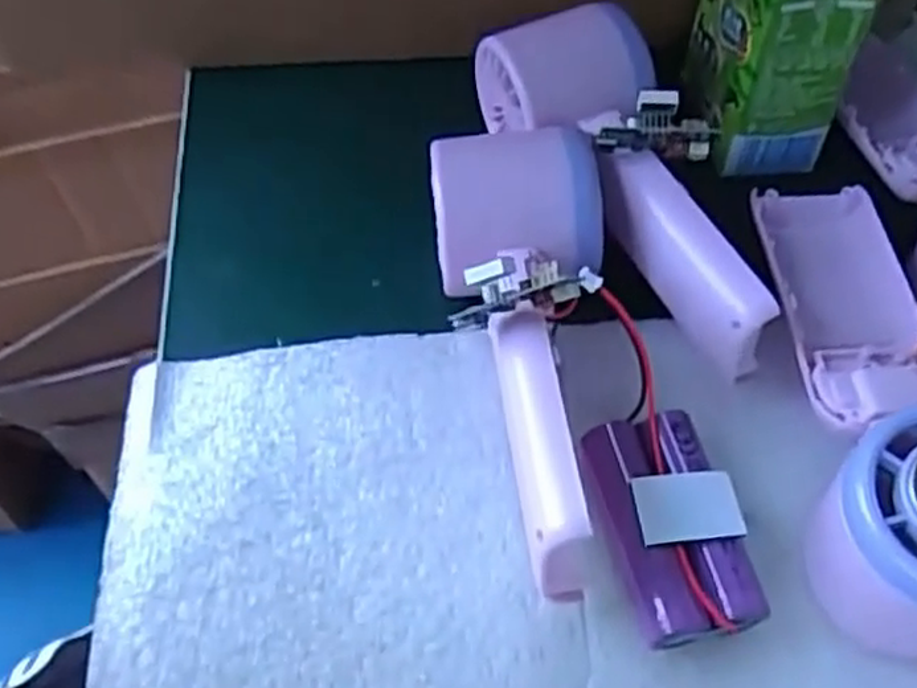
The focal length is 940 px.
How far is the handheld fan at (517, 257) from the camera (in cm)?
29.1
